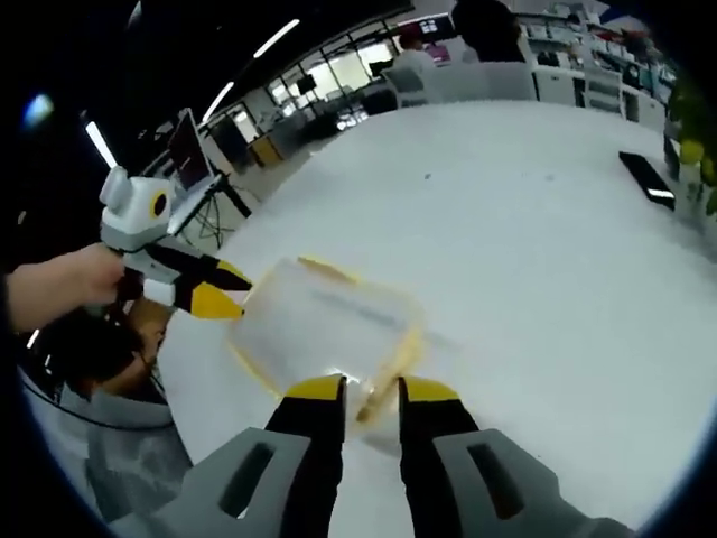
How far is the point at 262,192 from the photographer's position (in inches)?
136.75

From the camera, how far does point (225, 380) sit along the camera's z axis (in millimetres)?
257

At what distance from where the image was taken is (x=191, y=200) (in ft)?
1.884

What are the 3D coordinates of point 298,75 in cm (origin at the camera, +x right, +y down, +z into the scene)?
(-160.8, -457.9, 393.2)

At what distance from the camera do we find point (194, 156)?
1.654ft

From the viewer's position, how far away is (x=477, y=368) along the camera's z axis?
16.8 centimetres

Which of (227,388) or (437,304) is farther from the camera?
(227,388)

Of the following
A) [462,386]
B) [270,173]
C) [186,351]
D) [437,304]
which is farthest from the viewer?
[270,173]

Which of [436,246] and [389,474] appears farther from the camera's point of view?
[436,246]

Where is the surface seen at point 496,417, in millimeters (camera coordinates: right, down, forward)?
(98, 110, 135)

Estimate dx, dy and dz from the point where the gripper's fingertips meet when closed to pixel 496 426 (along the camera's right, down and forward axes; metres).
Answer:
(0.085, 0.060, 0.003)

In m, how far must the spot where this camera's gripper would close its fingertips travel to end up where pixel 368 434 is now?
0.088

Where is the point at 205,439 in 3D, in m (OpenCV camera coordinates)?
(-0.217, 0.224, 0.201)

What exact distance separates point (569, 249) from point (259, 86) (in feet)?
21.476

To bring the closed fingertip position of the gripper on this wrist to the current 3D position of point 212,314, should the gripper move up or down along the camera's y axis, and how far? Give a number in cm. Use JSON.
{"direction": "up", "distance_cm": 2.0}

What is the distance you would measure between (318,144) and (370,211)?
4.570 m

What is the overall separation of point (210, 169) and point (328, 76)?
16.892ft

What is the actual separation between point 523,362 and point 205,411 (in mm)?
383

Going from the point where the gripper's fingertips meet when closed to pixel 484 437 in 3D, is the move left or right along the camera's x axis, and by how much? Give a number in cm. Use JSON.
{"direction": "right", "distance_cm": 2.2}

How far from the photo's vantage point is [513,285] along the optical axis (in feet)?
0.652

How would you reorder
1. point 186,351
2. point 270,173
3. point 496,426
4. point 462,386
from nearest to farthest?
point 496,426 → point 462,386 → point 186,351 → point 270,173

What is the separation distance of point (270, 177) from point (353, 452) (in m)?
4.507

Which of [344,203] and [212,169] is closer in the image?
[344,203]

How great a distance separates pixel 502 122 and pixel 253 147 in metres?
5.196

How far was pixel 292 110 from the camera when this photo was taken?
423.1 centimetres

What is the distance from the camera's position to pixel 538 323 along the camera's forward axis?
166 mm

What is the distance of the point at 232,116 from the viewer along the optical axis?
13.224 ft
